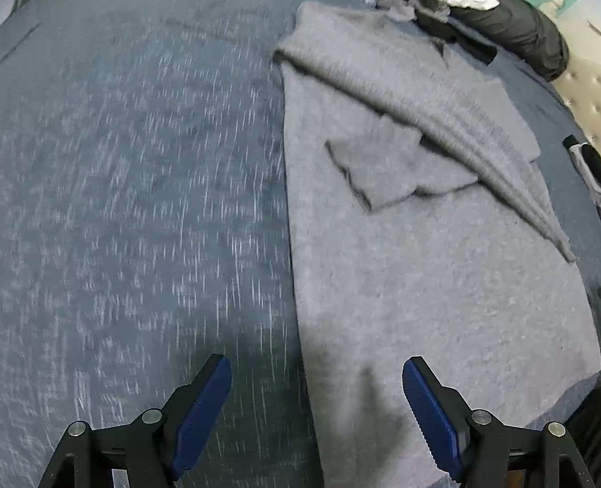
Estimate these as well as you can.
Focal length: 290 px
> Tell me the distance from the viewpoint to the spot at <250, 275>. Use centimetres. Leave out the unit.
18
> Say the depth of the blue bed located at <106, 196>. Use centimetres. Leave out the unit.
17
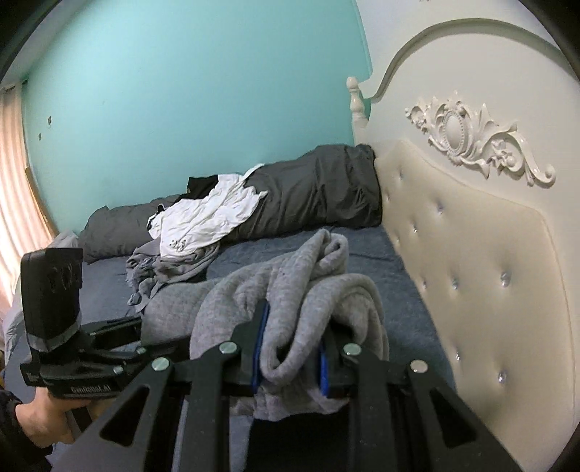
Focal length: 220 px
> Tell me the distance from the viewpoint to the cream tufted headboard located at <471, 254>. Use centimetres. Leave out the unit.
26
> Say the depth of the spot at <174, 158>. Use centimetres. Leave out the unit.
103
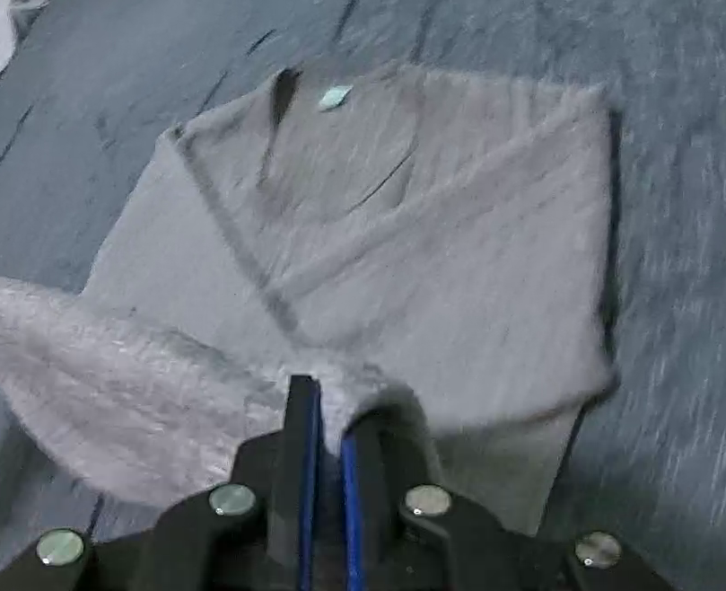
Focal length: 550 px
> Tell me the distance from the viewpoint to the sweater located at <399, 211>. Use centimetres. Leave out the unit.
38
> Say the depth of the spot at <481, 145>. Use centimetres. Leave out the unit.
37
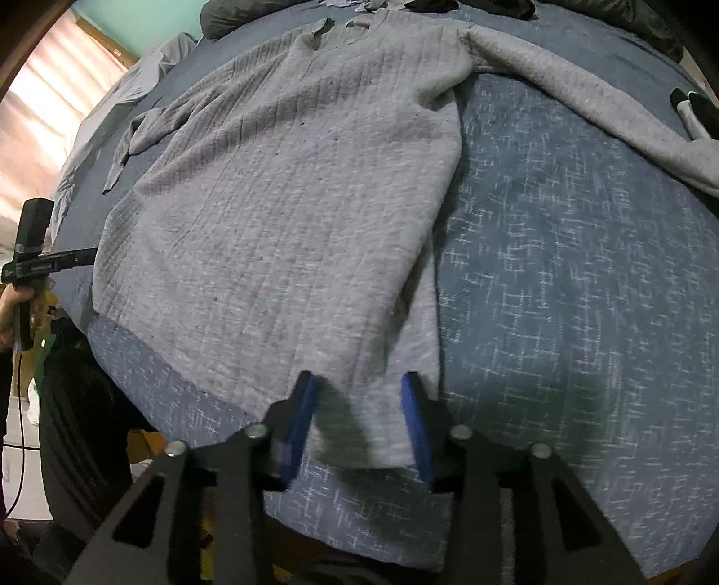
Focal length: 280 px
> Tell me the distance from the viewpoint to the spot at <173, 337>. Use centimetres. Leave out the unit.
20
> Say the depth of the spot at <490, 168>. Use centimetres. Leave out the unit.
17
